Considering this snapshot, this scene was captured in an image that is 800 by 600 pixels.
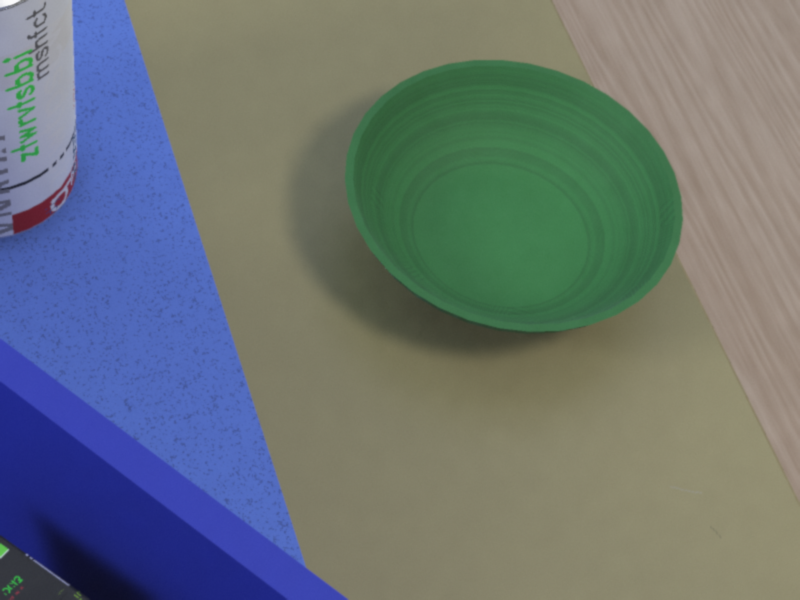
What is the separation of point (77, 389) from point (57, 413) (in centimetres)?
14.4

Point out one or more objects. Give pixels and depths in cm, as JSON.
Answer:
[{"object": "bowl", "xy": [513, 196], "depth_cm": 62.8}]

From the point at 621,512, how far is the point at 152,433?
0.528 feet

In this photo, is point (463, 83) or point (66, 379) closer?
point (66, 379)

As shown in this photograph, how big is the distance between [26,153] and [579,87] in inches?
8.25

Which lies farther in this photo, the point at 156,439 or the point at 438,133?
the point at 438,133

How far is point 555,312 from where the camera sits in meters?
0.593

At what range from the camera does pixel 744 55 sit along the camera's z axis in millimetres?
1567

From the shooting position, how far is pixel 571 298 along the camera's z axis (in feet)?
1.972

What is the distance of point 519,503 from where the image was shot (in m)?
0.558

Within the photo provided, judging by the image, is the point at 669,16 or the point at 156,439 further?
the point at 669,16

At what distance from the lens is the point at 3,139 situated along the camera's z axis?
54.2 cm

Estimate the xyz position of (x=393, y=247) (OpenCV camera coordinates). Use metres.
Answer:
(-0.002, -0.019, 0.596)

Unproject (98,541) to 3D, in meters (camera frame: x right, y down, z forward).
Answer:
(-0.083, 0.066, 0.452)

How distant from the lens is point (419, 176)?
624mm

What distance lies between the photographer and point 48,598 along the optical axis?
43.4cm

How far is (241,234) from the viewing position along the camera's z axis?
60.5 centimetres

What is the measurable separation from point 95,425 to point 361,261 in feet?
0.672
